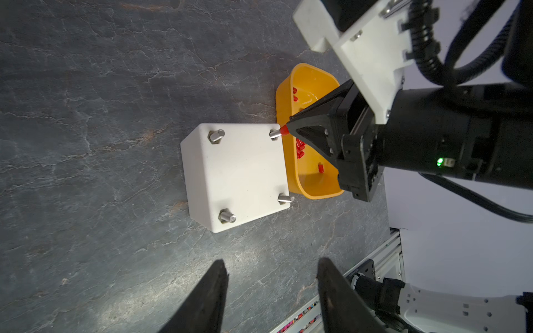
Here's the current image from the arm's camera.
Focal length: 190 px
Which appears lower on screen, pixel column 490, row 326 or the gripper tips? Pixel column 490, row 326
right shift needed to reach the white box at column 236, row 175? No
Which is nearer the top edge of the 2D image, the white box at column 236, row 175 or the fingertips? The white box at column 236, row 175
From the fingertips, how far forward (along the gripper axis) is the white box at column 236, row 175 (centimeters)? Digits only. 11.9
